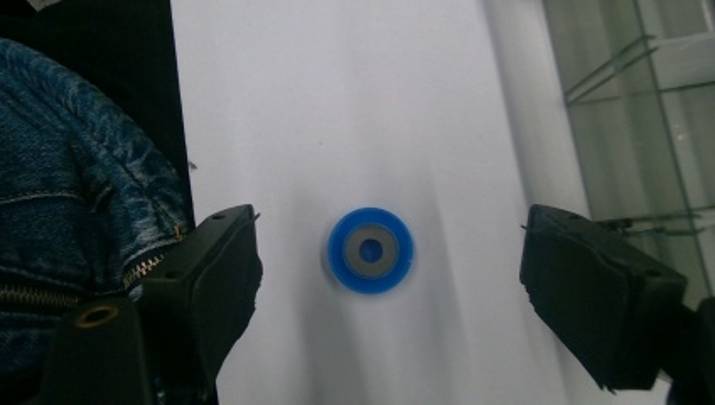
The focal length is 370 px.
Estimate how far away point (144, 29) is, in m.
0.228
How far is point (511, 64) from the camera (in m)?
0.138
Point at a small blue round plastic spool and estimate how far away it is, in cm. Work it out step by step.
Location: (368, 220)
Edge pixels: (327, 250), (412, 250)
Size in pixels = 412 - 327 = 85 px
Real size ≈ 2.8 cm
Depth = focal length * real size / size in pixels = 370 * 2.8 / 85 = 12.2 cm
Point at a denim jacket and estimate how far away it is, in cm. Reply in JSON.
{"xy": [93, 205], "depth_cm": 17.6}
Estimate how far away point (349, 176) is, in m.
0.133
